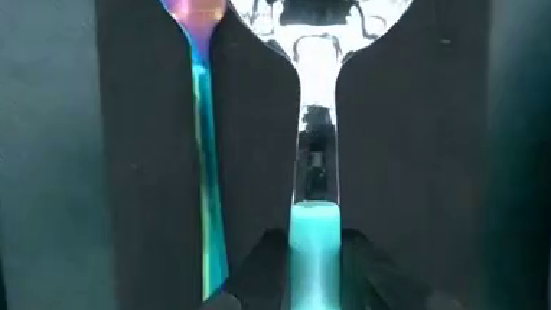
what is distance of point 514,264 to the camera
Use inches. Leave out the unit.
6.8

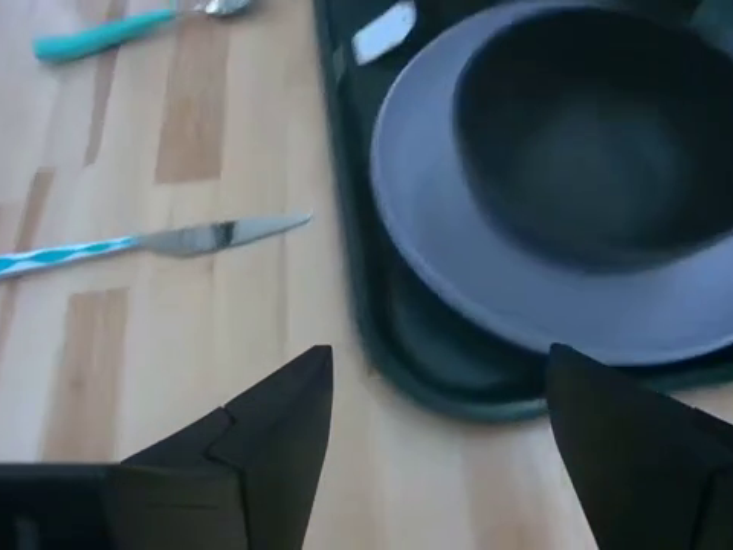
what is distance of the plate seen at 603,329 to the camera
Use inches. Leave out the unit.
10.0

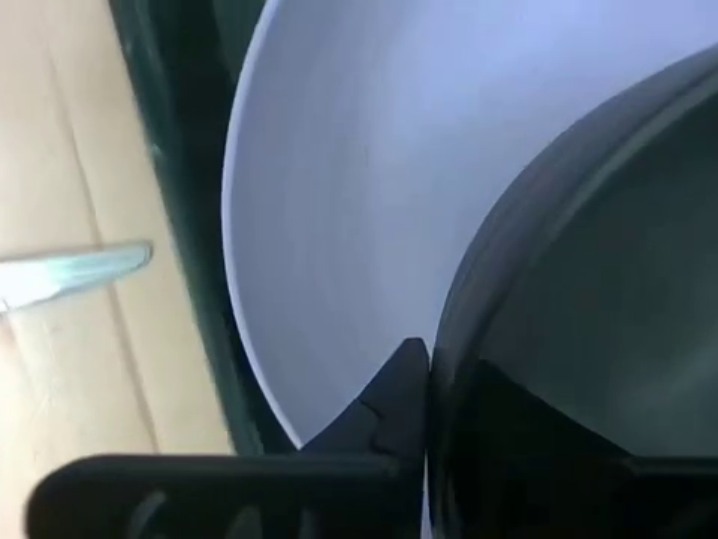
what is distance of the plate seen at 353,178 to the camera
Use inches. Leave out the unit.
5.8

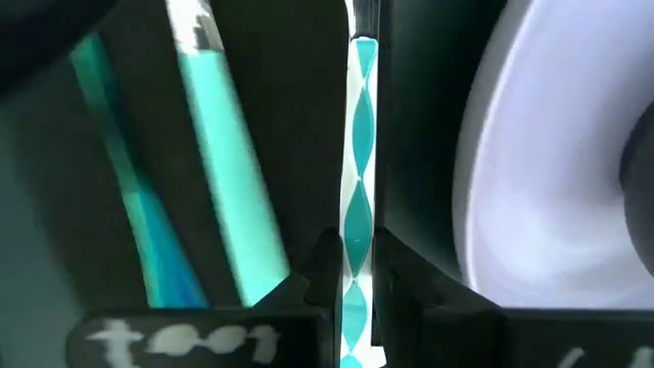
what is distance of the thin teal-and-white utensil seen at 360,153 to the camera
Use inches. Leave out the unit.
4.0

